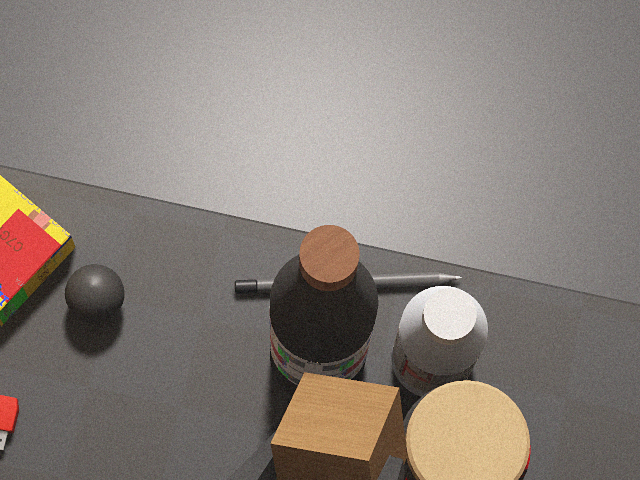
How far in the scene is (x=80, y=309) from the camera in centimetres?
104.9

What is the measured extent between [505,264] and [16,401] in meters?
1.00

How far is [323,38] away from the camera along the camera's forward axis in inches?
80.30

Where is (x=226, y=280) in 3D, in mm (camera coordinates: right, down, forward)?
(-59, 26, 1087)

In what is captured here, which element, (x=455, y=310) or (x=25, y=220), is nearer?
(x=455, y=310)

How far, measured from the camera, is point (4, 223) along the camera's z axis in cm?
106.5

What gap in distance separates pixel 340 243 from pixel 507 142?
117.8 centimetres

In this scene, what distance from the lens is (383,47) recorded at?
2038mm

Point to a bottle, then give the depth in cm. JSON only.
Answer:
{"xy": [438, 339], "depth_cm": 96.9}

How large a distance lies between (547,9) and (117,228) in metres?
1.08

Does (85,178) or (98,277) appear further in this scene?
(85,178)

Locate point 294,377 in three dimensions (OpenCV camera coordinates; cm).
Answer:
(-1.5, 8.1, 101.2)

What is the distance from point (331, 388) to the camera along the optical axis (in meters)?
0.87

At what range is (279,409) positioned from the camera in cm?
106.4

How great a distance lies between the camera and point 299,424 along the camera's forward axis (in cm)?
85.4

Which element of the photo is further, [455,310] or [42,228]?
[42,228]

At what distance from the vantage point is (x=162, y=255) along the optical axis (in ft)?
3.58

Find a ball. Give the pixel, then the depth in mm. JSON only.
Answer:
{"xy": [94, 293], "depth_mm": 1045}

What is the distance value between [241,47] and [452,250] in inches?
13.80
